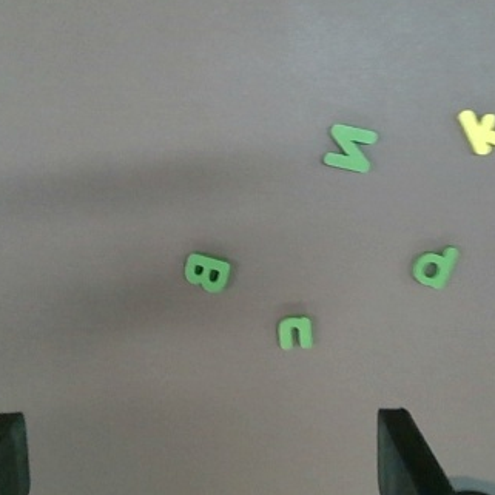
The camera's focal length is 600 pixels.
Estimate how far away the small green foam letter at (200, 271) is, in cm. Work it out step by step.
True size ≈ 3.1 cm
Opposite edges: (186, 267), (227, 279)
Apparent size = √((227 − 186)² + (279 − 267)²) = 43 px
Distance = focal length × true size ÷ apparent size = 600 × 3.1 ÷ 43 = 43.3 cm
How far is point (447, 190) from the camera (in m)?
0.421
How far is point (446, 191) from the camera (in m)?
0.421
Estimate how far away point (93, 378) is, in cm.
45.6
